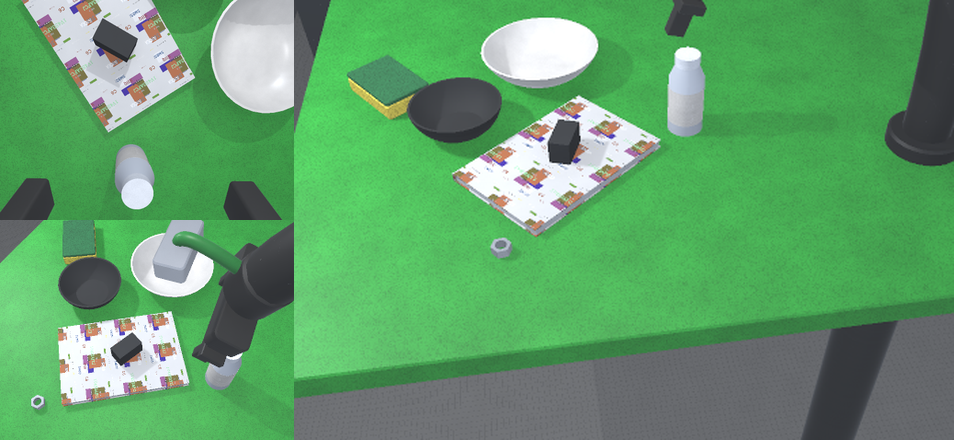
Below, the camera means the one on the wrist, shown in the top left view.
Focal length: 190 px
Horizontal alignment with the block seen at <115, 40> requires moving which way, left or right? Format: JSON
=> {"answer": "left"}
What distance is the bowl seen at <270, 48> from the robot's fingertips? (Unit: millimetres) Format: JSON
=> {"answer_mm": 295}
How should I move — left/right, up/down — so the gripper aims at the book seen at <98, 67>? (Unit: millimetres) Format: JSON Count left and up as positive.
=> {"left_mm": 54, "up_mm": 34}
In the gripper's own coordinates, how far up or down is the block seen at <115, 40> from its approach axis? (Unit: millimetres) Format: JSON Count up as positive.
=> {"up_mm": 68}
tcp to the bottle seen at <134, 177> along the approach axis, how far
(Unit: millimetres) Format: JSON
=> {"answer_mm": 65}
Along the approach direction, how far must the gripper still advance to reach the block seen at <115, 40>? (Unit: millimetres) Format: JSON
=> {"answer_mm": 164}
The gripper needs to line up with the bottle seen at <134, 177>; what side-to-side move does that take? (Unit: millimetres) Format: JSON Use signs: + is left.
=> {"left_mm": 4}
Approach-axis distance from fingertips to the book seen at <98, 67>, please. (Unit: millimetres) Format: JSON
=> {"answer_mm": 180}
